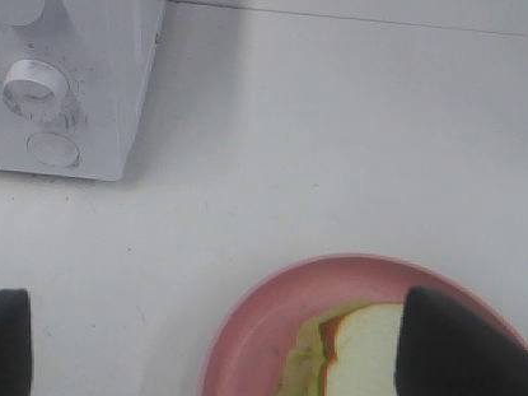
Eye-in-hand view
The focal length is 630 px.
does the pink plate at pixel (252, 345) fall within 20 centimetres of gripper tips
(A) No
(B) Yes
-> (A) No
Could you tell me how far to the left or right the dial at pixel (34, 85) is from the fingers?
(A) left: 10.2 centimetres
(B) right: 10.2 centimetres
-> (A) left: 10.2 centimetres
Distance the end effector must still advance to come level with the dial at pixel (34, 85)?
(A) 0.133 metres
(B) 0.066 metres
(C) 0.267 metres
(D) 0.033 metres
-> (C) 0.267 metres
